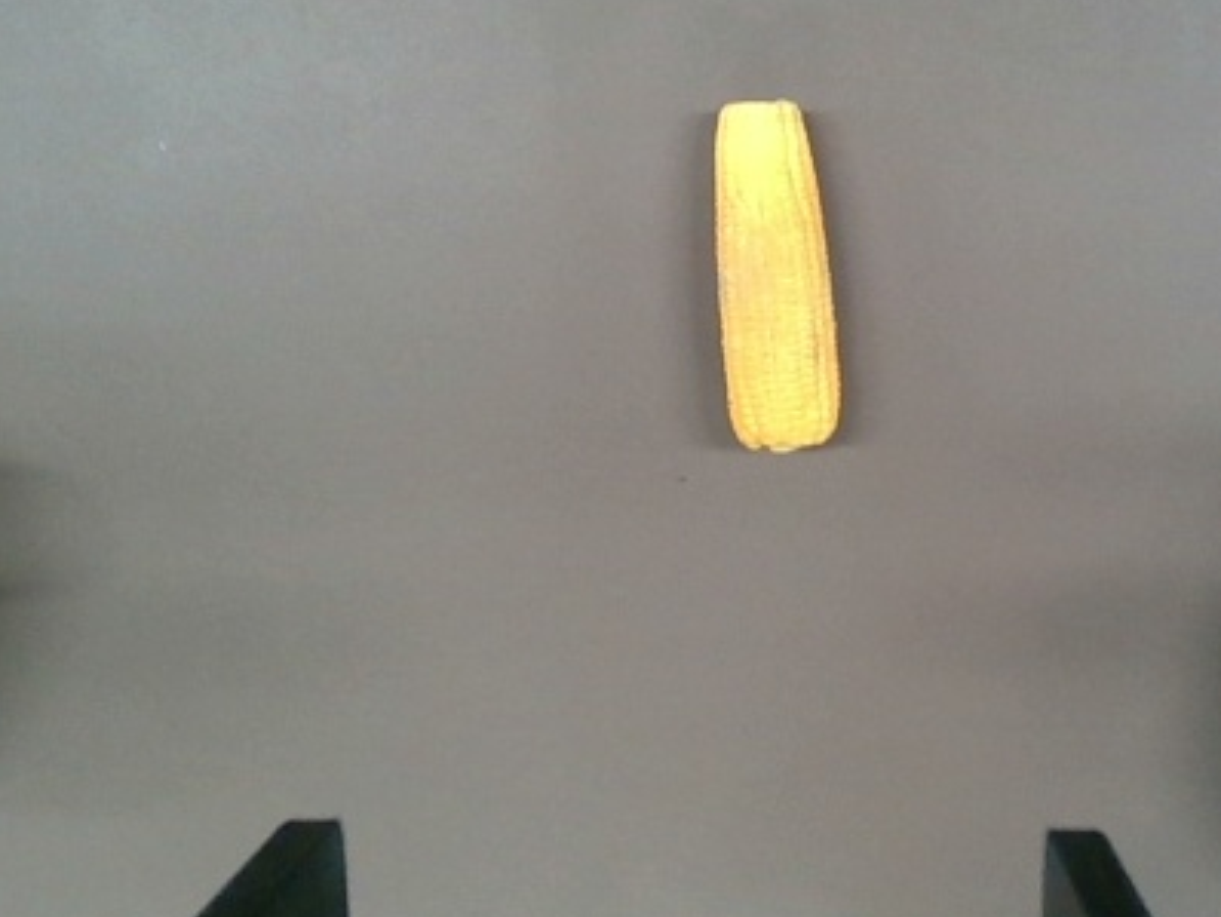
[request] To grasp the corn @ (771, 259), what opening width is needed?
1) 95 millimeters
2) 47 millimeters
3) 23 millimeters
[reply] 2
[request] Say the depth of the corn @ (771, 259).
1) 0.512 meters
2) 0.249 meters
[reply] 1
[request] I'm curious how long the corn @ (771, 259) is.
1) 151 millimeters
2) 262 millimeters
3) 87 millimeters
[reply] 1
